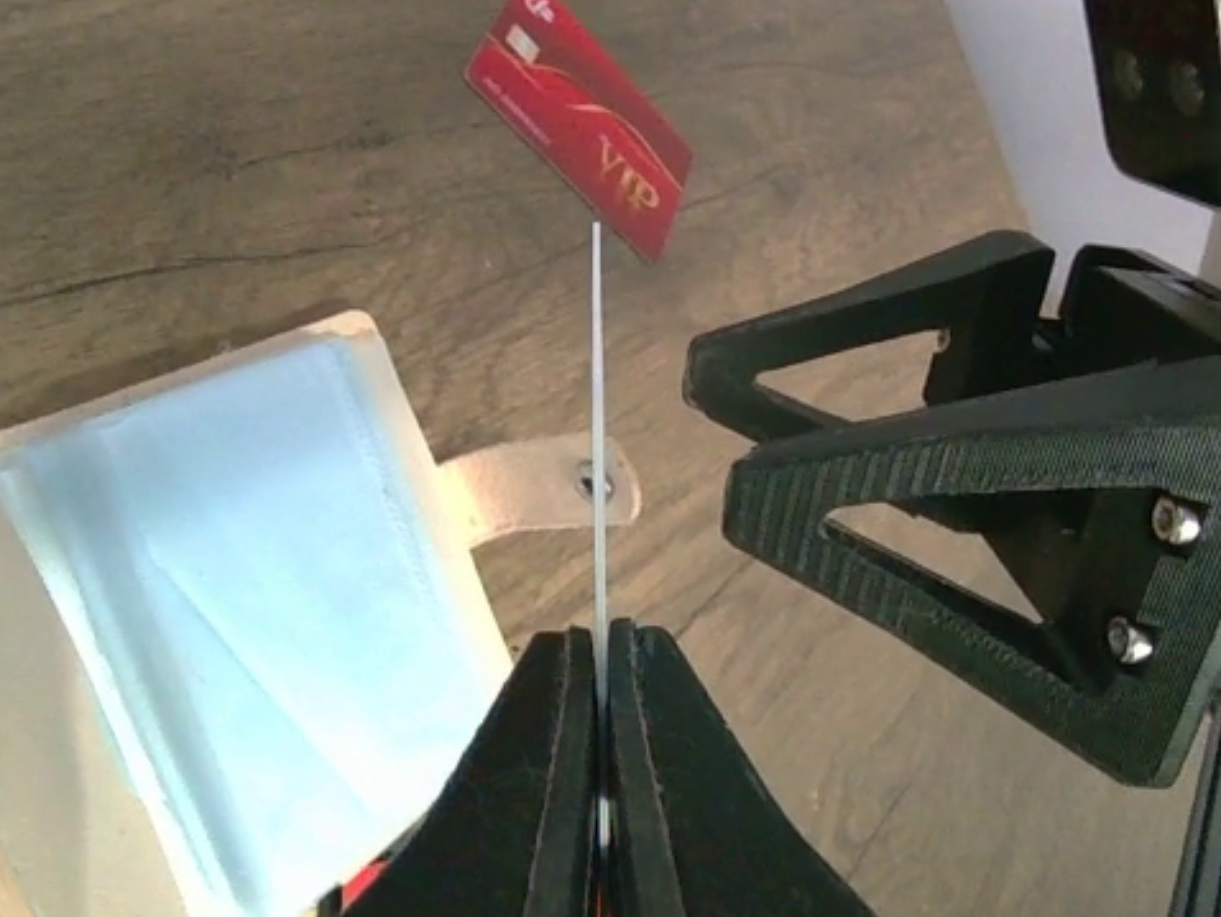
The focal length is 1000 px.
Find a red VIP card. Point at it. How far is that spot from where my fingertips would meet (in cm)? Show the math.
Where the fingertips would meet: at (601, 687), depth ≈ 9.5 cm
Red VIP card: at (547, 77), depth ≈ 30.4 cm
Ahead = object depth − fingertip depth = 30.4 − 9.5 = 20.9 cm
Right of the fingertips ≈ -1.5 cm
Down from the fingertips ≈ -10.9 cm
Distance = √(ahead² + right² + down²) = √(20.9² + (-1.5)² + (-10.9)²) = 23.6 cm
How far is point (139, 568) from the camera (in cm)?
17.4
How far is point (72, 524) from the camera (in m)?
0.169
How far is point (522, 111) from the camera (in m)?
0.291
